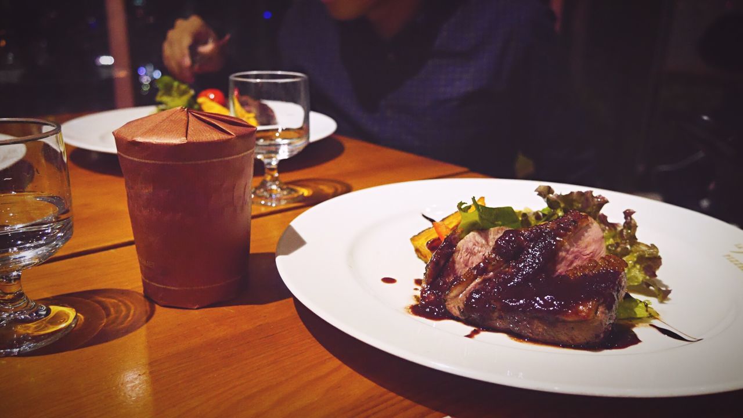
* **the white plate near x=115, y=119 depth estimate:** 831 mm
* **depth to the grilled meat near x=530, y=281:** 415 mm
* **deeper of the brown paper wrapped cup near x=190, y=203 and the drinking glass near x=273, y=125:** the drinking glass
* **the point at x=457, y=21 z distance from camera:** 1038 mm
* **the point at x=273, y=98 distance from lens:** 586 mm
